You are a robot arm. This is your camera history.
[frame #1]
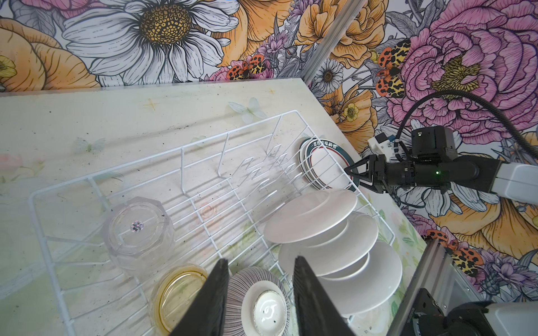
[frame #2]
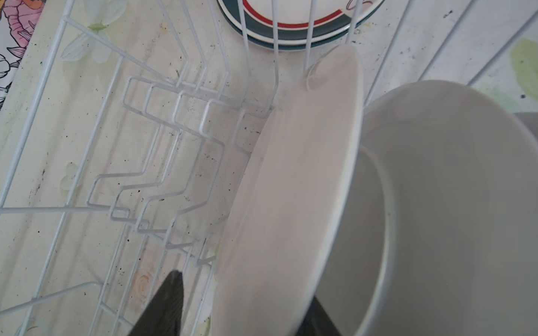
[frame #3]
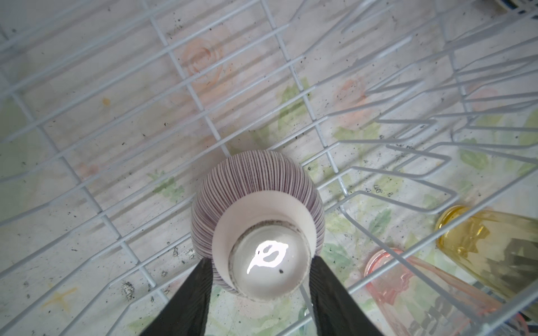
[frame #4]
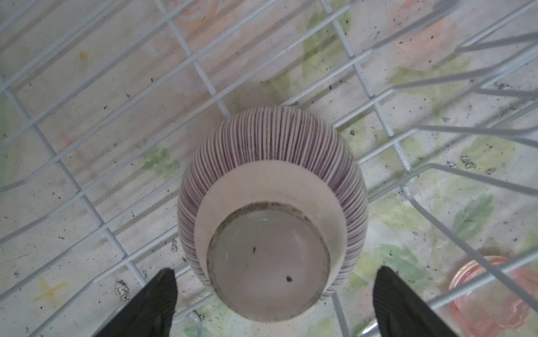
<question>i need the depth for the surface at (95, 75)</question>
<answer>About 17.3 centimetres</answer>
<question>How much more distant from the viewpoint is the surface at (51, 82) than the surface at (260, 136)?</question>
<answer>About 6.3 centimetres</answer>
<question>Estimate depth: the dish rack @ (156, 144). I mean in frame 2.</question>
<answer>About 26.9 centimetres</answer>
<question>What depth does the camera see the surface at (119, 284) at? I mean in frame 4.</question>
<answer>About 21.1 centimetres</answer>
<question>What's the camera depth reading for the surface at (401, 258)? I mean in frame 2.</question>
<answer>About 9.8 centimetres</answer>
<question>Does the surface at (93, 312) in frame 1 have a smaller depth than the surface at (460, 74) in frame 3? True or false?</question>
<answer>False</answer>
